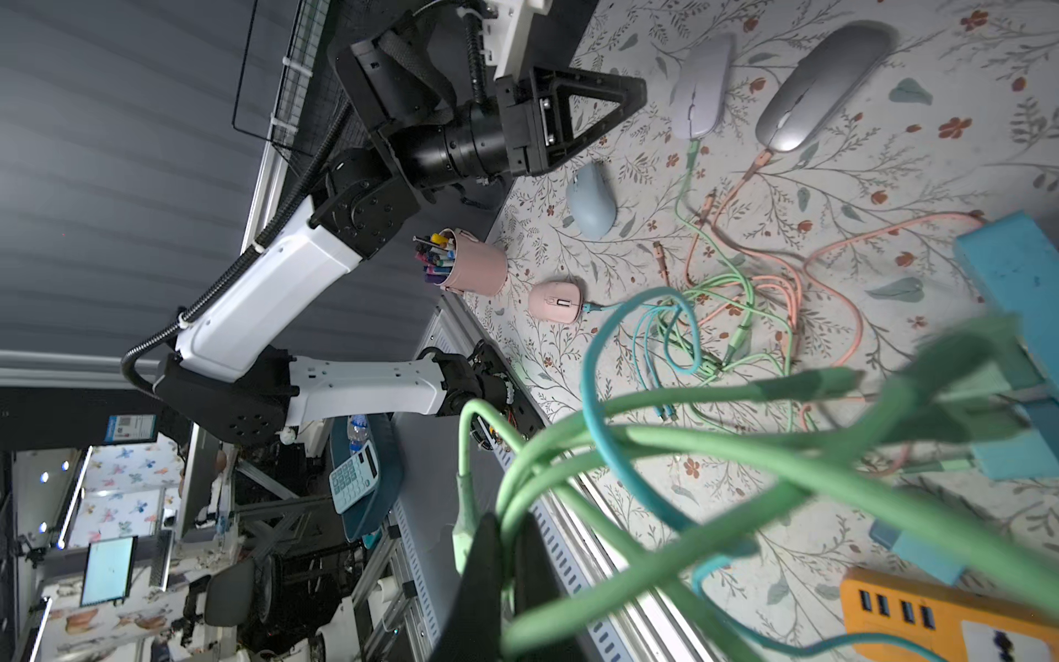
- est. distance the grey mouse at column 844, row 58 to the white mouse at column 696, row 106: 0.13 m
- approx. length of the white mouse at column 696, row 106: 0.12 m
- closer: the grey mouse at column 844, row 58 or the white mouse at column 696, row 106: the grey mouse
